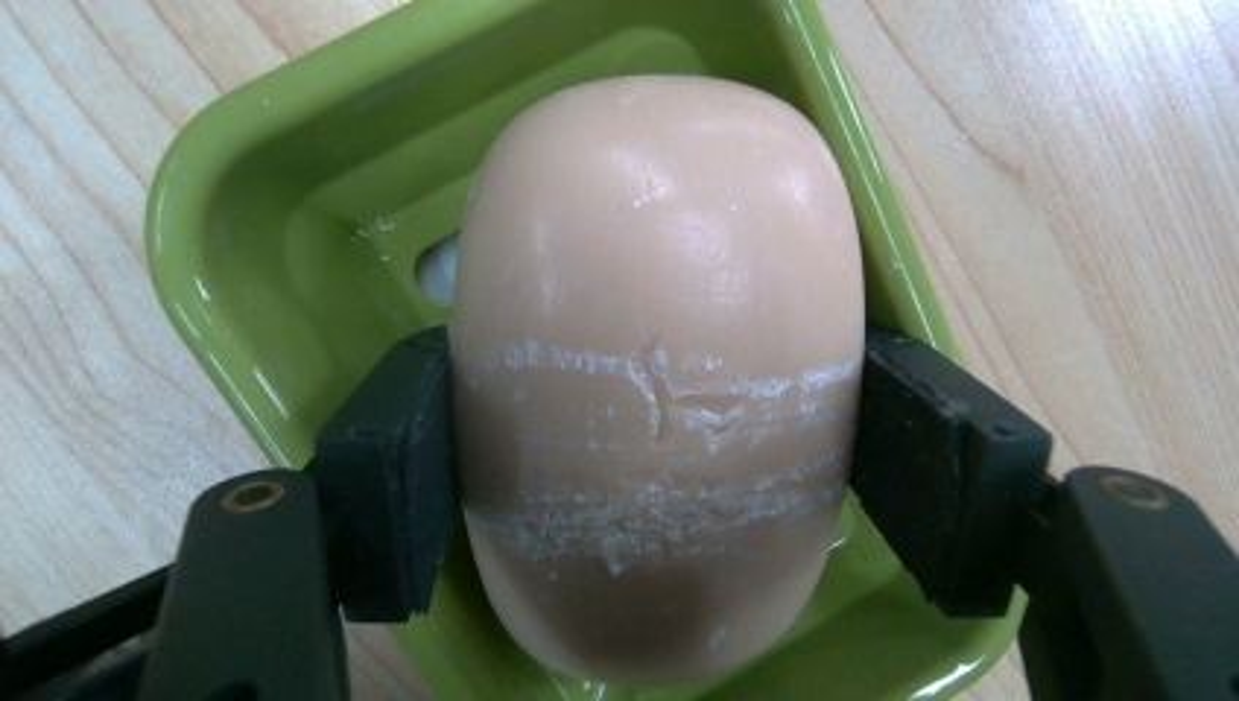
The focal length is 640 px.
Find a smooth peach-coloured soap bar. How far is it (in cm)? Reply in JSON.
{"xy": [658, 319], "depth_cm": 7.0}
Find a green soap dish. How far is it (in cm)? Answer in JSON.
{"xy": [311, 185], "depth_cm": 9.8}
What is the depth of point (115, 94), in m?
0.10
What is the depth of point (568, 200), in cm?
7.2
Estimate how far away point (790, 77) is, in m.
0.08
